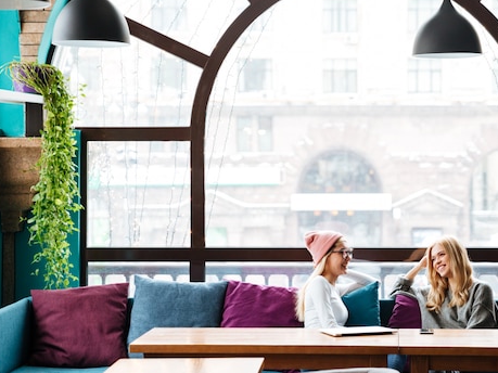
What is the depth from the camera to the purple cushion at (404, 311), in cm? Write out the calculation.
Opposite edges: (404, 294), (404, 328)
Real span across the view ≈ 21.0 cm
Apparent span = 328 - 294 = 34 px
Focal length ≈ 910 px
Distance = focal length * real span / apparent span = 910 * 21.0 / 34 = 562.1 cm
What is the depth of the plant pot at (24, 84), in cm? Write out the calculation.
Opposite edges: (11, 75), (46, 75)
Real span across the view ≈ 22.4 cm
Apparent span = 46 - 11 = 35 px
Distance = focal length * real span / apparent span = 910 * 22.4 / 35 = 582.4 cm
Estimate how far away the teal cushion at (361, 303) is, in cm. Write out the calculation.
Opposite edges: (375, 280), (375, 326)
Real span across the view ≈ 27.7 cm
Apparent span = 326 - 280 = 46 px
Distance = focal length * real span / apparent span = 910 * 27.7 / 46 = 548.0 cm
